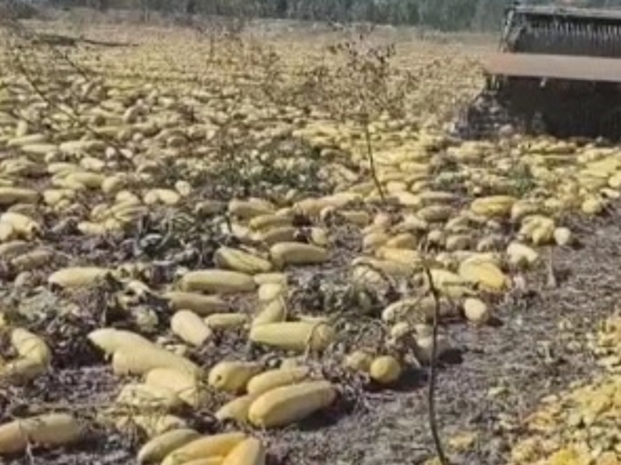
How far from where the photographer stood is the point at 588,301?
7146mm

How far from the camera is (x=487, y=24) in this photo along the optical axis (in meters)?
51.8

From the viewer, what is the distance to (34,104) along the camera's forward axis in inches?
542

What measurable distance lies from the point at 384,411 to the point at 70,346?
4.47 feet

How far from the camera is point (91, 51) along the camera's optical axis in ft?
89.9

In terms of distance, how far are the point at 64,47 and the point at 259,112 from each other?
11886 millimetres

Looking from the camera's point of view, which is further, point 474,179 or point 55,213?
point 474,179

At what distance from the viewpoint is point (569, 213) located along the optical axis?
9.52 meters

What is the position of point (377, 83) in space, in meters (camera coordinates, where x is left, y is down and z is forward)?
(-0.46, -1.01, 9.06)

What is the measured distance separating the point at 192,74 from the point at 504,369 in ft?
53.6

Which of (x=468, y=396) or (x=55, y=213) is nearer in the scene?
(x=468, y=396)

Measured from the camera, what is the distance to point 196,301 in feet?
20.9

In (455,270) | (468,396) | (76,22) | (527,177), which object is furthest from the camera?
(76,22)

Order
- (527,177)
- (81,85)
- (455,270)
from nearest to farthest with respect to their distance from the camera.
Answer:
(455,270) < (527,177) < (81,85)

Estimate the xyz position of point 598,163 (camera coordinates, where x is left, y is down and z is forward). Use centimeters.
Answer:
(-258, -62, 1193)

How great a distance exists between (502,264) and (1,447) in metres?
3.79

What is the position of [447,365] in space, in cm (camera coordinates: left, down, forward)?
(-60, 58, 592)

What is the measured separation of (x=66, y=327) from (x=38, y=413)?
0.97 metres

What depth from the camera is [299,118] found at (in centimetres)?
1433

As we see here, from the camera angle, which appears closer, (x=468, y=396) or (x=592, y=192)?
(x=468, y=396)

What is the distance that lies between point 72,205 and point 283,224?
4.58 feet

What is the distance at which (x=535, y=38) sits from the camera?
14.1 meters

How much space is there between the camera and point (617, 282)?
25.0 feet
